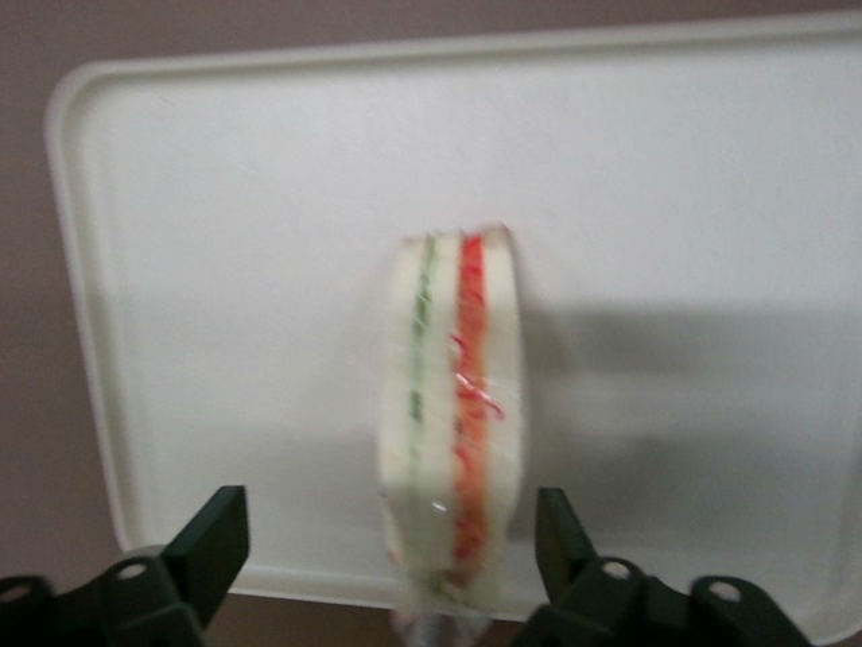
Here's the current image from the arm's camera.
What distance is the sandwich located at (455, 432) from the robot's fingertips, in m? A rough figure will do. Approx. 0.03 m
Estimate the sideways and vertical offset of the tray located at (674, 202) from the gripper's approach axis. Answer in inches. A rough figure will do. Right: 4 in, then up: 4 in
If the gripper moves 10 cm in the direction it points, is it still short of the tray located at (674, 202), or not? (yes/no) No
